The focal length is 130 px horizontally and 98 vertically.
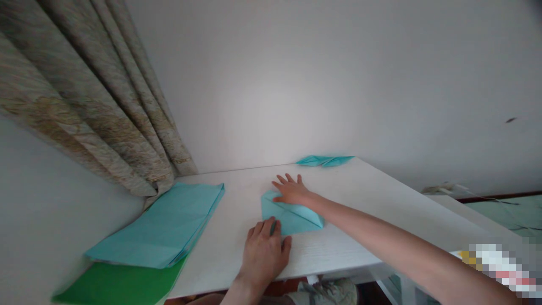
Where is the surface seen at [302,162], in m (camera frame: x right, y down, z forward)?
(0.178, 0.090, 0.653)

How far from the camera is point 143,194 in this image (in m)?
0.408

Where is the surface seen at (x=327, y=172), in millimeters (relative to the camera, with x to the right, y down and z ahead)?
(261, 136, 565)

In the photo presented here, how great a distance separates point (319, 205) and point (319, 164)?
0.334 m

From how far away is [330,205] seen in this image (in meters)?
0.316

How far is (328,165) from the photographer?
61.7 centimetres

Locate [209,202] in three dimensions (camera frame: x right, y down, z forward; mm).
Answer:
(-190, 239, 435)

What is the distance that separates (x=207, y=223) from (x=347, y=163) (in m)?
0.628

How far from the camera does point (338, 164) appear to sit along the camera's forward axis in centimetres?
61.0

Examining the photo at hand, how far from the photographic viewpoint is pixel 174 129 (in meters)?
0.480

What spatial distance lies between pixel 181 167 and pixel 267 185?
15.66 inches

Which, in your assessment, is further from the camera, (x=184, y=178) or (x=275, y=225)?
(x=184, y=178)

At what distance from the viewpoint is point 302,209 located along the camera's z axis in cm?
38.2

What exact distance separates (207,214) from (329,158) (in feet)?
1.886

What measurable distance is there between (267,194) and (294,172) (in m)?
0.180

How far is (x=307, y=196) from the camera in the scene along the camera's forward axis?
358mm

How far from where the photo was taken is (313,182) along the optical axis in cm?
50.7

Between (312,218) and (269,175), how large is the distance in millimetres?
279

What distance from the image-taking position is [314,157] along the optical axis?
0.662m
